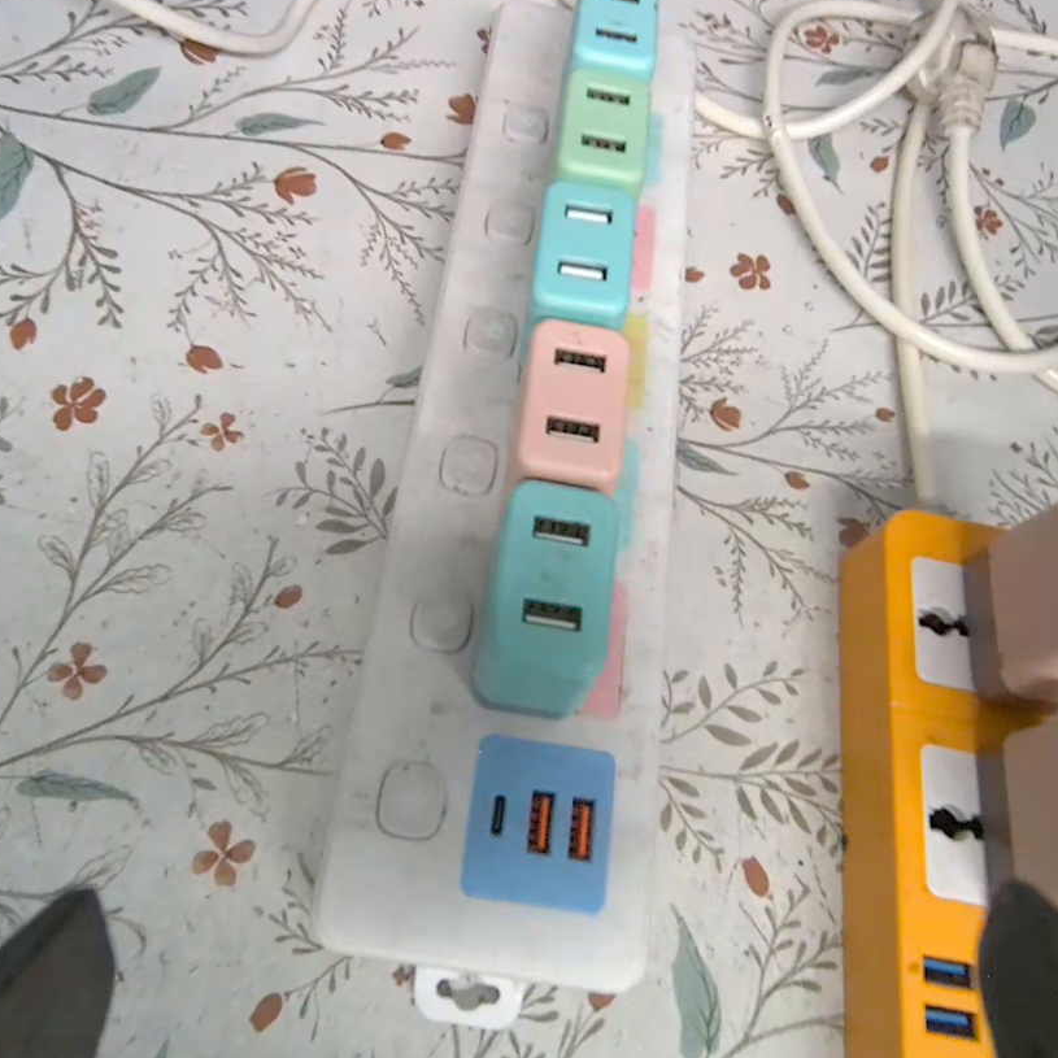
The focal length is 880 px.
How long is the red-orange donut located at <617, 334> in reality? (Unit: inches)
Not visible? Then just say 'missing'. missing
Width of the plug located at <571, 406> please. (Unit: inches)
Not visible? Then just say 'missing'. 1.0 inches
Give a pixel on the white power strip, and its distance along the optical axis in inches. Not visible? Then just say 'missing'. <416, 712>, 8.5 inches
